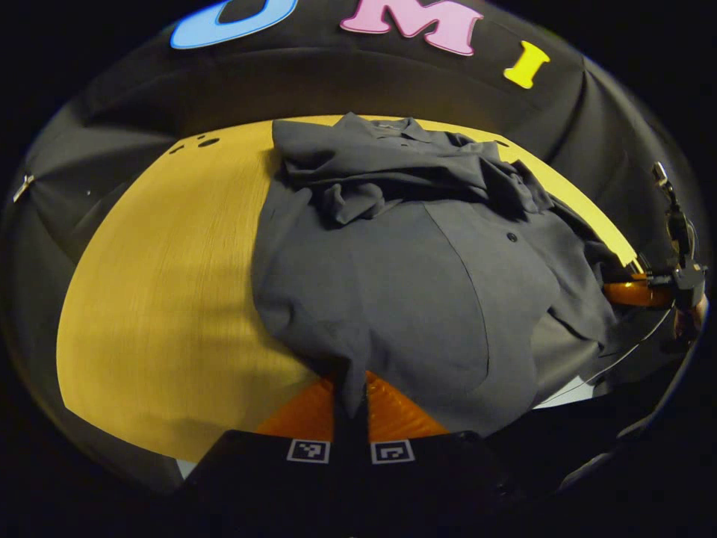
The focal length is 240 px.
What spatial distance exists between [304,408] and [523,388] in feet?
0.473

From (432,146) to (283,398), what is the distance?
51.8 centimetres

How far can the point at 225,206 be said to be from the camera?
24.1cm

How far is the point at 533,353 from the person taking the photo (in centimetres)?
13.6

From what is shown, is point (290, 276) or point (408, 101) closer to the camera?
point (290, 276)

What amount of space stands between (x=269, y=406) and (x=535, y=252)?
11.50 inches

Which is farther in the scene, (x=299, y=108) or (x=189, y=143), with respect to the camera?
(x=299, y=108)

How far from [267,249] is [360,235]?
0.264 feet

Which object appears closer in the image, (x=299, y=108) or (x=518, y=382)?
(x=518, y=382)

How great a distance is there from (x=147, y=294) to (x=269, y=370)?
0.150 metres

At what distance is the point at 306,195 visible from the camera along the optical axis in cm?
23.0

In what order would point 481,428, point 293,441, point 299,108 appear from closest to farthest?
point 293,441
point 481,428
point 299,108

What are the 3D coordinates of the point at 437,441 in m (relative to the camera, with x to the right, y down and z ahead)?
(0.028, 0.069, 0.060)

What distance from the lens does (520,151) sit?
1.859ft

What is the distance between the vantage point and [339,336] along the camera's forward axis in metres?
0.141

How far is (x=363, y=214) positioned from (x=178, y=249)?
19.3 centimetres

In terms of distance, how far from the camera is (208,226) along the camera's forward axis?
0.715ft

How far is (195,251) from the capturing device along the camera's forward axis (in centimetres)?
19.5

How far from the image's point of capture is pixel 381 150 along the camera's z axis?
0.695 ft

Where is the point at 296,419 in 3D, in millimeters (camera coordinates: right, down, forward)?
(-27, 75, 83)

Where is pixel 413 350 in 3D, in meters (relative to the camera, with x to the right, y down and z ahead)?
(0.035, 0.058, 0.141)

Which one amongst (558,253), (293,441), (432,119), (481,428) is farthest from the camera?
(432,119)

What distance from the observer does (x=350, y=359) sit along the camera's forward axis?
0.430 feet
